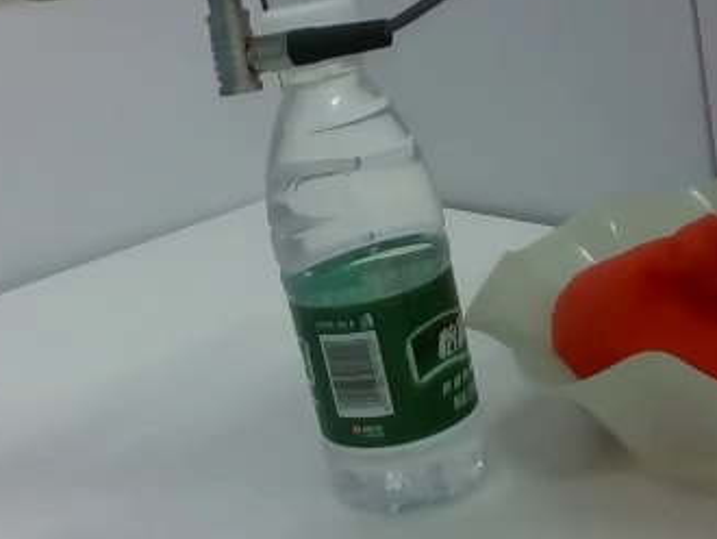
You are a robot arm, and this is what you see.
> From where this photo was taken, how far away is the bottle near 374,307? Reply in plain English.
43.3 centimeters, roughly.
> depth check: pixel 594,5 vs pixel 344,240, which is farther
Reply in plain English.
That would be pixel 594,5.
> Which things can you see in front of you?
I can see a clear bottle with a green label, a pale wavy-rimmed dish, an orange-red object in it, a metal connector with a dark cable, and a white surface.
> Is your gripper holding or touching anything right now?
I can't see any gripper fingers in this view, so I can't tell whether I'm holding or touching anything.
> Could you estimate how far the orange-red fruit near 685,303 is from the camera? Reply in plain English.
About 45.5 centimeters.
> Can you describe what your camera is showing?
A clear plastic bottle with a green label stands on a white surface, next to a pale wavy-rimmed dish holding something orange-red, with a metal connector and dark cable at the top of the view.
